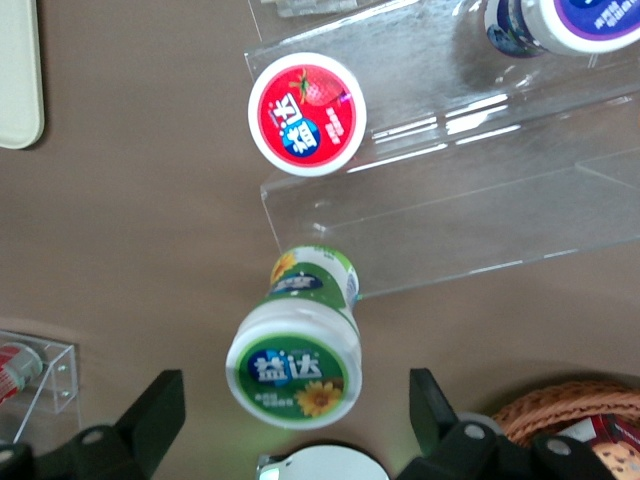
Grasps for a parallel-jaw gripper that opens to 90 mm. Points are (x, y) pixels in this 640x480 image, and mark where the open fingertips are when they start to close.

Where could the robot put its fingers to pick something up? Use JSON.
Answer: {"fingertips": [[284, 39], [342, 181]]}

